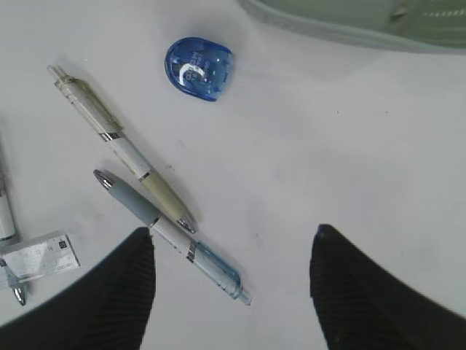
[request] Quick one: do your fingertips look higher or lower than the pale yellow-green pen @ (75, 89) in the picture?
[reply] Lower.
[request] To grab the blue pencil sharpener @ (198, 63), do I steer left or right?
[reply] Left.
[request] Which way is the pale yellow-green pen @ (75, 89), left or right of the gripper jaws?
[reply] Left.
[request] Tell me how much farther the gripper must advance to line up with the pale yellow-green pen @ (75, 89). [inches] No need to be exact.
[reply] About 6 in.
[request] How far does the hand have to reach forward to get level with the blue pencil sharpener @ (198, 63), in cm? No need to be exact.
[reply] About 13 cm.
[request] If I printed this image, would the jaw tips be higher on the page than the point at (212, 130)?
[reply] No.
